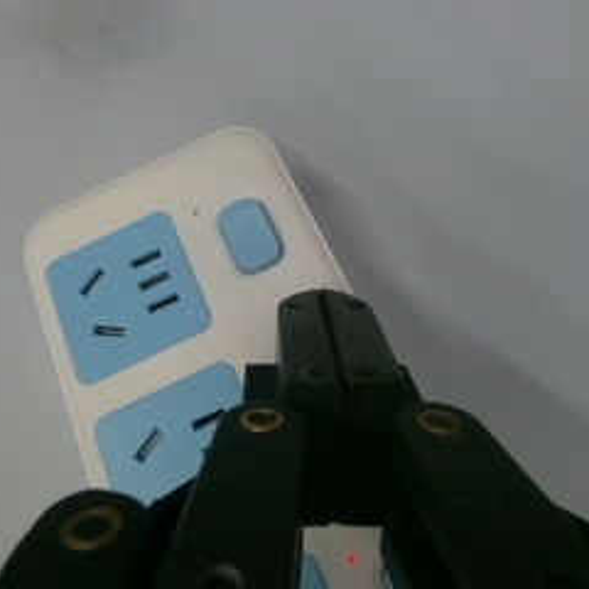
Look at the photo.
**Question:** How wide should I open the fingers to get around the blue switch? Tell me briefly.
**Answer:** 0.012 m or so.

